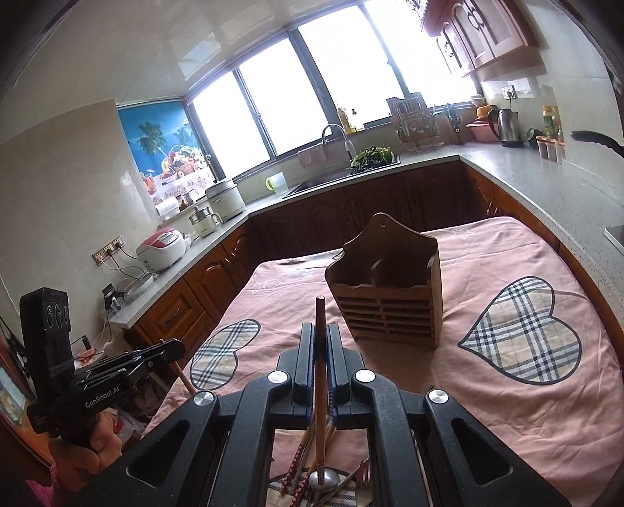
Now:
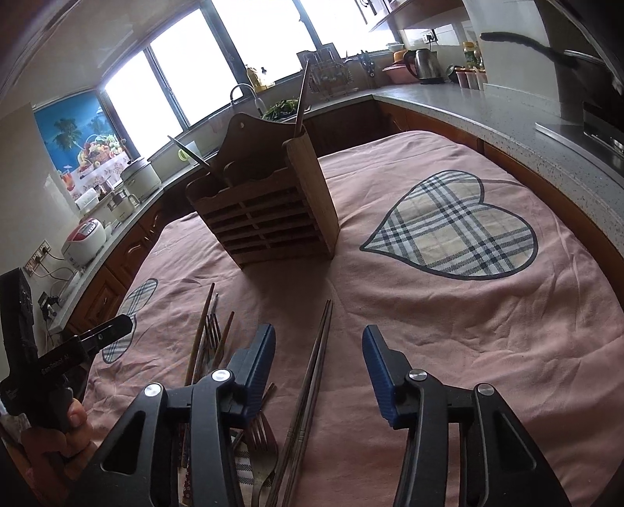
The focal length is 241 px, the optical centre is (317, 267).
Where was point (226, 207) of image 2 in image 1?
[362, 298]
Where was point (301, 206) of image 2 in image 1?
[427, 313]
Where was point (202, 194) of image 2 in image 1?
[338, 279]
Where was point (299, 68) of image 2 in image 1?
[388, 114]
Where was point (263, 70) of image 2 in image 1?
[354, 112]
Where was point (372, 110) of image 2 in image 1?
[458, 171]
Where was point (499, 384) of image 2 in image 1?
[527, 457]
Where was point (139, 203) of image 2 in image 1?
[222, 223]
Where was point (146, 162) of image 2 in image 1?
[233, 184]
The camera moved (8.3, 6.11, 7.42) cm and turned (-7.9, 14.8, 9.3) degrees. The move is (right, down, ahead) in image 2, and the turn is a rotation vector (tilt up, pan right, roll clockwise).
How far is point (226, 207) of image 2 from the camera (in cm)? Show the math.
Match in image 1: (362, 298)
Lens distortion: too large to triangulate
Estimated depth: about 25.5 cm
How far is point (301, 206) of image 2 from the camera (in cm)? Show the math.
Match in image 1: (427, 313)
Lens distortion: too large to triangulate
Estimated depth: about 23.6 cm
